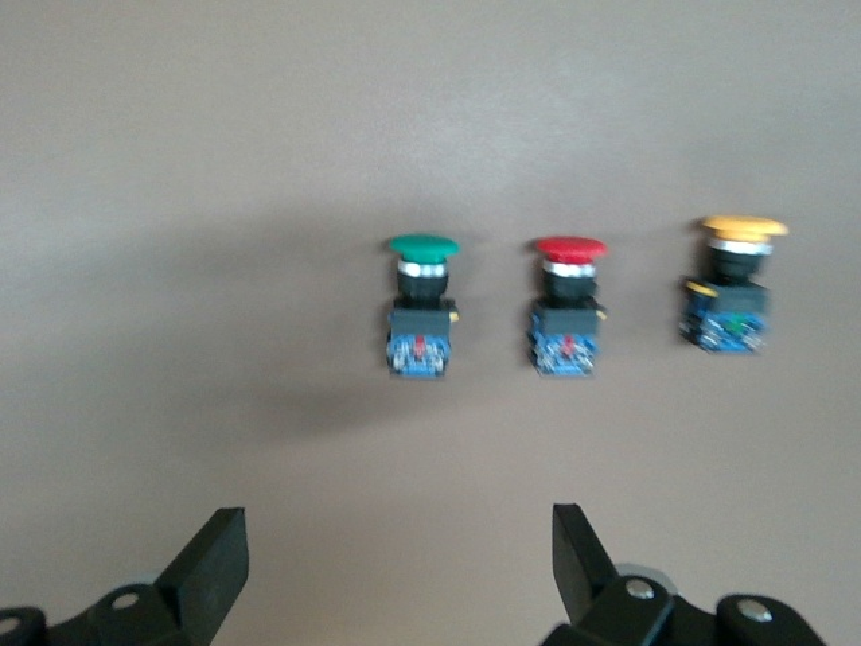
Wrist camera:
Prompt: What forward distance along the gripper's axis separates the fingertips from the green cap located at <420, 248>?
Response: 125 mm.

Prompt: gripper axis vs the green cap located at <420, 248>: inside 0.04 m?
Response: No.

